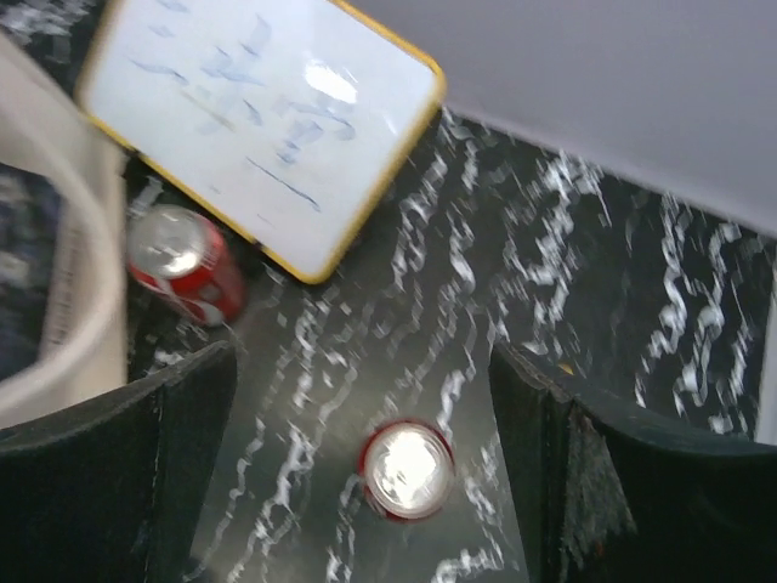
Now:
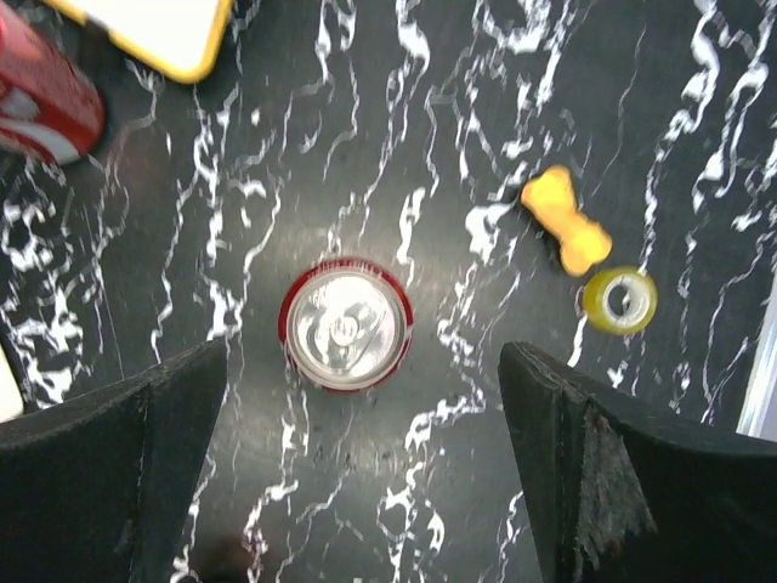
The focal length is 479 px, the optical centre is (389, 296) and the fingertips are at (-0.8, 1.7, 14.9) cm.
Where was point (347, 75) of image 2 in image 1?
[413, 287]
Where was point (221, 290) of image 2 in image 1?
[300, 434]
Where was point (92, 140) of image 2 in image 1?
[234, 312]
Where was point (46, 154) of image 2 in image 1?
[203, 320]
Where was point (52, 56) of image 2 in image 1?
[229, 260]
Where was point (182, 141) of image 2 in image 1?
[293, 320]
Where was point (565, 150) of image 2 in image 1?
[571, 355]
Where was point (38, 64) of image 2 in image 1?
[222, 265]
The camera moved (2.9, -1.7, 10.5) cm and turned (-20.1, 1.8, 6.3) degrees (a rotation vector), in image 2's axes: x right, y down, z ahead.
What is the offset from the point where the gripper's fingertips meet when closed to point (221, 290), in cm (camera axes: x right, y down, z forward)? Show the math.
Same point in image 1: (300, 434)
Lens distortion: small
With the camera's turn undone = (300, 434) rotated by (20.1, -1.8, -6.3) degrees = (294, 272)
Shift in x = 294 − 221 = 73 px
Pixels from centre = 294 − 389 = -95 px
Depth = (focal length × move right − pixels from centre × move ahead) ÷ shift = (479 × 2.9 − (-95) × 10.5) ÷ 73 = (1389.1 − (-997.5)) ÷ 73 = 2386.6 ÷ 73 = 32.7 cm
Right of the camera = (x − centre x) × depth ÷ focal length = (221 − 389) × 32.7 ÷ 479 = -11.5 cm
Down from the camera = (y − centre y) × depth ÷ focal length = (290 − 296) × 32.7 ÷ 479 = -0.4 cm
From the fingertips = (right, down, depth) − fingertips = (-11.5, -0.4, 32.7) − (-0.8, 1.7, 14.9) = (-10.7, -2.1, 17.8) cm
Between the fingers? no
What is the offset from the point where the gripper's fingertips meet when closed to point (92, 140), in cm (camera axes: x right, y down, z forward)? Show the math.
Same point in image 1: (234, 312)
Lens distortion: small
With the camera's turn undone = (234, 312) rotated by (20.1, -1.8, -6.3) degrees = (203, 158)
Shift in x = 203 − 92 = 111 px
Pixels from centre = 203 − 389 = -186 px
Depth = (focal length × move right − pixels from centre × move ahead) ÷ shift = (479 × 2.9 − (-186) × 10.5) ÷ 111 = (1389.1 − (-1953)) ÷ 111 = 3342.1 ÷ 111 = 30.1 cm
Right of the camera ≈ -18.9 cm
Down from the camera ≈ -9.9 cm
From the fingertips = (right, down, depth) − fingertips = (-18.9, -9.9, 30.1) − (-0.8, 1.7, 14.9) = (-18.1, -11.6, 15.2) cm
Between the fingers? no
